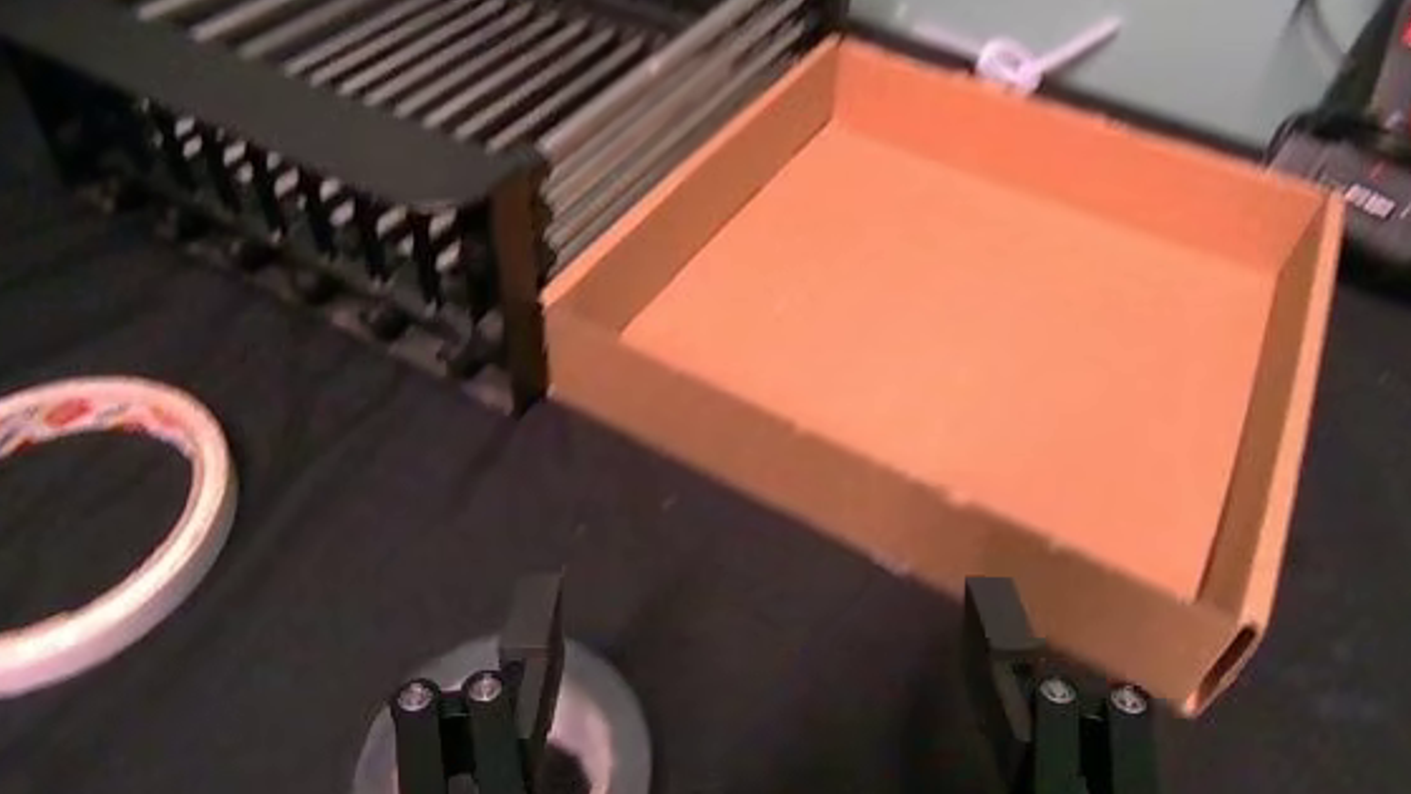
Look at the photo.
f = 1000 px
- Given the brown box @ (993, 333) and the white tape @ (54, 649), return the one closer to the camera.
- the white tape
